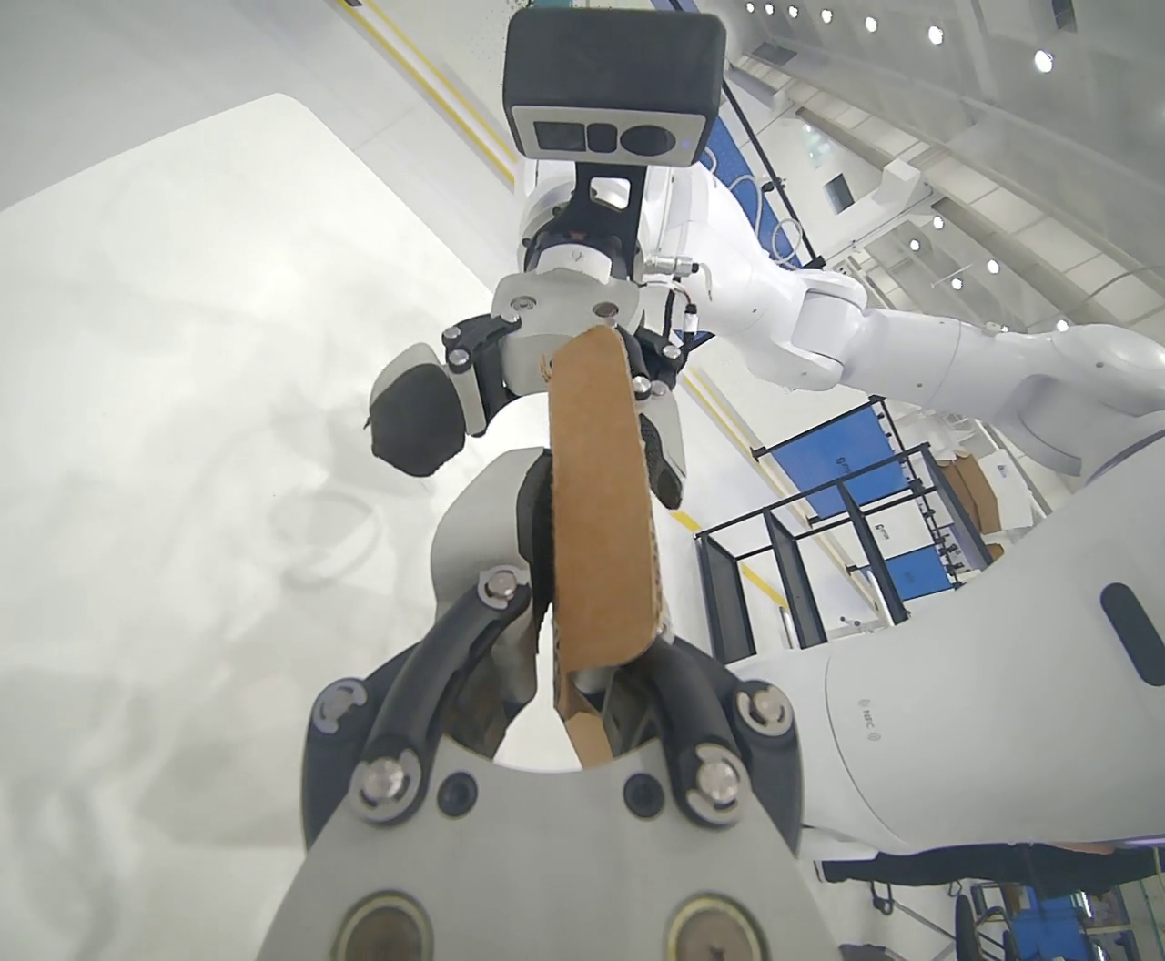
Query: I'd like to know the width of the cardboard strip.
Result: Around 0.9in.
Query: How far into the scene is the cardboard strip, counting from the camera?
Result: Around 3.9in.
